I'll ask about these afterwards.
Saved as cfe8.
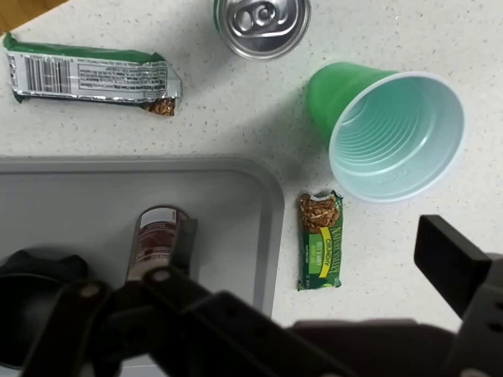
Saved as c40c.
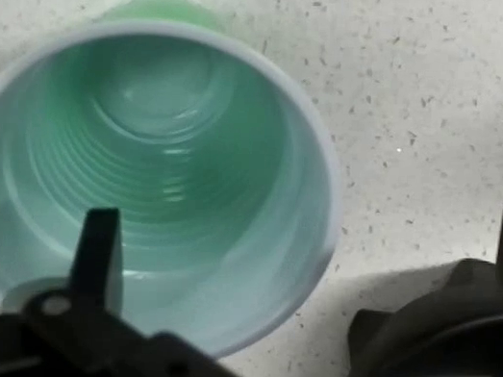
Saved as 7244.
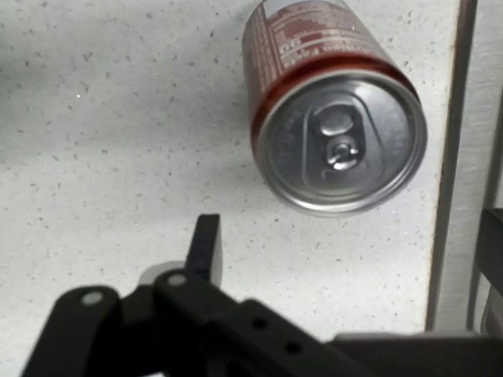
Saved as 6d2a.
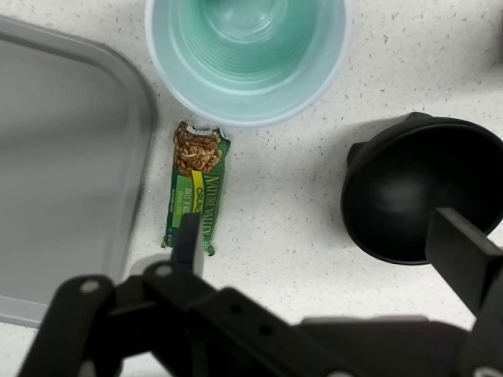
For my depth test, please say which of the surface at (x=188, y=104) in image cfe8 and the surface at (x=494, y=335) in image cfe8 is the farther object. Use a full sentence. Of the surface at (x=188, y=104) in image cfe8 and the surface at (x=494, y=335) in image cfe8, the more distant from the viewpoint is the surface at (x=188, y=104) in image cfe8.
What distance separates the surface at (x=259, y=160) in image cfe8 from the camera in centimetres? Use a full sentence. Looking through the camera, the surface at (x=259, y=160) in image cfe8 is about 39.0 centimetres away.
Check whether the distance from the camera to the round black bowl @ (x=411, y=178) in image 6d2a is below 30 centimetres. No
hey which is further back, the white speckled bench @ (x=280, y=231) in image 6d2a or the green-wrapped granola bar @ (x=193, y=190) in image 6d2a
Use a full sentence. Between the green-wrapped granola bar @ (x=193, y=190) in image 6d2a and the white speckled bench @ (x=280, y=231) in image 6d2a, the one that lies farther from the camera is the white speckled bench.
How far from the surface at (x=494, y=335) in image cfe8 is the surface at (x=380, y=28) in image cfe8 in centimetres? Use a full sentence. The surface at (x=380, y=28) in image cfe8 and the surface at (x=494, y=335) in image cfe8 sit about 31.9 centimetres from each other.
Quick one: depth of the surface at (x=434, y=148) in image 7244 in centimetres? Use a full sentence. The surface at (x=434, y=148) in image 7244 is at a depth of 27.6 centimetres.
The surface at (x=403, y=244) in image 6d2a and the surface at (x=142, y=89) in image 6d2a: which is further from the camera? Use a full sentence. Of the surface at (x=403, y=244) in image 6d2a and the surface at (x=142, y=89) in image 6d2a, the one sitting further away is the surface at (x=403, y=244) in image 6d2a.
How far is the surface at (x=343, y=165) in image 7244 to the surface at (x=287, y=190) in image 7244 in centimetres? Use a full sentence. distance from the surface at (x=343, y=165) in image 7244 to the surface at (x=287, y=190) in image 7244 is roughly 2.0 centimetres
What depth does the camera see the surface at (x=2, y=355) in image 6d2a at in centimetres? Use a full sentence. The photo places the surface at (x=2, y=355) in image 6d2a at a depth of 47.4 centimetres.
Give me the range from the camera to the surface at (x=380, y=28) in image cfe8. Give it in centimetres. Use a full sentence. From the lens, the surface at (x=380, y=28) in image cfe8 is about 34.9 centimetres away.
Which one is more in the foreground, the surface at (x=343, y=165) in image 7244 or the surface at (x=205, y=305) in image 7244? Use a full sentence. Of the two, the surface at (x=343, y=165) in image 7244 and the surface at (x=205, y=305) in image 7244, the one nearest the camera is the surface at (x=205, y=305) in image 7244.
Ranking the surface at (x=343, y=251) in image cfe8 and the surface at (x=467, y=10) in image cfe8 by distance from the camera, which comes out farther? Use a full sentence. Of the surface at (x=343, y=251) in image cfe8 and the surface at (x=467, y=10) in image cfe8, the camera is farther from the surface at (x=343, y=251) in image cfe8.
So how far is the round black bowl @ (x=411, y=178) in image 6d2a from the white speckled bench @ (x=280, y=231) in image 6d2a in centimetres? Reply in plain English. Straight-line distance, the round black bowl @ (x=411, y=178) in image 6d2a to the white speckled bench @ (x=280, y=231) in image 6d2a: 12.4 centimetres.
